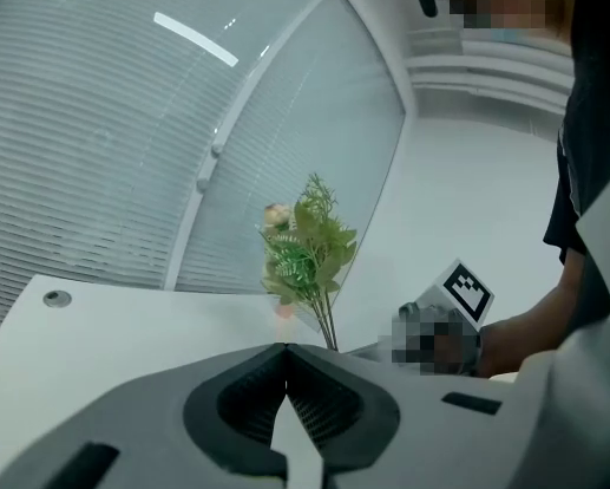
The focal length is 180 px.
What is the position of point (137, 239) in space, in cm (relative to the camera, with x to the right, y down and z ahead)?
(-44.4, -2.2, 35.8)

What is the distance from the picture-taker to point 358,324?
3.738 ft

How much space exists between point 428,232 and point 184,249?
52.16 inches

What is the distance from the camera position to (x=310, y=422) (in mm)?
72

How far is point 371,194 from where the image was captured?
3.805ft

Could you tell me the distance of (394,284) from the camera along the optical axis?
109.5 cm

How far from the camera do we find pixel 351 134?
840 millimetres

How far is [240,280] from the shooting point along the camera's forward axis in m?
0.637

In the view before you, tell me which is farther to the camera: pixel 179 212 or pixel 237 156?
pixel 237 156

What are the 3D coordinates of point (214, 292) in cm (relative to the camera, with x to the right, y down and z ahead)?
(-32.3, 17.0, 57.1)

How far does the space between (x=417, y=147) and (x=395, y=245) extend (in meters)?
0.895

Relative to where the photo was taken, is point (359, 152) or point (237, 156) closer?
point (237, 156)

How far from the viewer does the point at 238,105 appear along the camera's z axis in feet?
1.427

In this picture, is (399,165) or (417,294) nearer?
(417,294)

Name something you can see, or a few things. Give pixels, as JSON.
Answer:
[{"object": "flowers", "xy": [309, 256]}]

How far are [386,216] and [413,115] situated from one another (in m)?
1.102

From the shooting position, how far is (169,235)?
420mm

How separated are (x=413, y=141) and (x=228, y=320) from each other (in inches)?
71.97
